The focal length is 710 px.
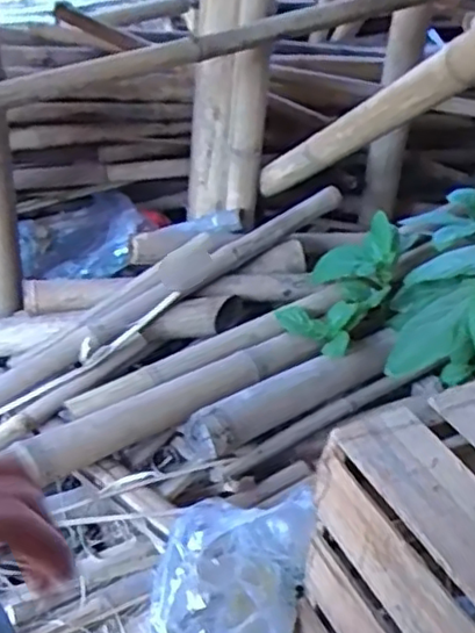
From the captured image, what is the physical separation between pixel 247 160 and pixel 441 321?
563mm

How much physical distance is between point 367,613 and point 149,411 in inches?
18.67

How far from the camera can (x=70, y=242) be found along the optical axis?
166.6 cm

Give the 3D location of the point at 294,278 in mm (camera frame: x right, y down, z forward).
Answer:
(115, -77, 1420)

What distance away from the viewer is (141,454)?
111.2cm

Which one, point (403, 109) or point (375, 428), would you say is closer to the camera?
point (375, 428)

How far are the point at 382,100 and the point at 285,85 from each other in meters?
0.651

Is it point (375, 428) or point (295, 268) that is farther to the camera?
point (295, 268)

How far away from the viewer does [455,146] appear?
6.329ft

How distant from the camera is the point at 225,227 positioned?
1.475 metres

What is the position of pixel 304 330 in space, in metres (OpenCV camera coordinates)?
(0.123, 0.025, 1.283)

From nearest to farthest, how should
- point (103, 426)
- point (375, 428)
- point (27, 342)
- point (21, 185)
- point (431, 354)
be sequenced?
point (375, 428) → point (103, 426) → point (431, 354) → point (27, 342) → point (21, 185)

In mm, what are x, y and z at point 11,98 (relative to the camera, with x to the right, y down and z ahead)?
(-365, -354, 1189)

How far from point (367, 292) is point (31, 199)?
32.35 inches

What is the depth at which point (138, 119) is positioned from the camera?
5.470 feet

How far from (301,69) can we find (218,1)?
0.334m

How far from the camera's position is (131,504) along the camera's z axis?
1.024 meters

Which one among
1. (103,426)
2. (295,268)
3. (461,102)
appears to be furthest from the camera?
(461,102)

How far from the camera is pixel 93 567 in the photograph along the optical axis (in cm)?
96.4

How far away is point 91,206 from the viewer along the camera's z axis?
5.690 feet

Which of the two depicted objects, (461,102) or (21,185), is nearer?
(21,185)

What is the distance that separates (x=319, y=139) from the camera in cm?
132.0

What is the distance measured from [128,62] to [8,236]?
1.464 ft
